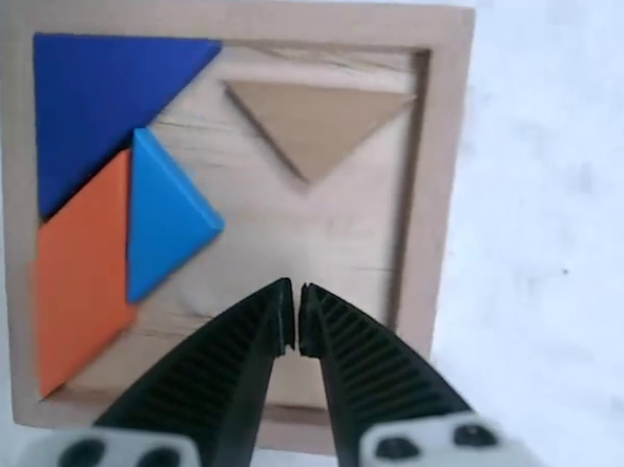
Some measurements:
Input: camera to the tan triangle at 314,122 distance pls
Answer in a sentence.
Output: The camera is separated from the tan triangle at 314,122 by 12.8 centimeters.
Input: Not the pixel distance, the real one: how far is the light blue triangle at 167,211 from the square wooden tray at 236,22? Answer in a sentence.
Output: Going straight from the light blue triangle at 167,211 to the square wooden tray at 236,22 covers 5.4 centimeters.
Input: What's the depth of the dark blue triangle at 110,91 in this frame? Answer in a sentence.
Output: The distance from the camera to the dark blue triangle at 110,91 is 12.6 centimeters.
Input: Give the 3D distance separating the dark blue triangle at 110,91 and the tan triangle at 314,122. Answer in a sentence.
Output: The vector from the dark blue triangle at 110,91 to the tan triangle at 314,122 has a length of 5.5 centimeters.
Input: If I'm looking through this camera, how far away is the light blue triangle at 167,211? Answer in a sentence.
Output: In this image, the depth of the light blue triangle at 167,211 is roughly 13.1 centimeters.
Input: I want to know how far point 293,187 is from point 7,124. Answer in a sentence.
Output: The Euclidean distance from point 293,187 to point 7,124 measures 8.1 centimeters.
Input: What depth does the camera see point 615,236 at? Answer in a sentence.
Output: Point 615,236 has a depth from the camera of 13.0 centimeters.
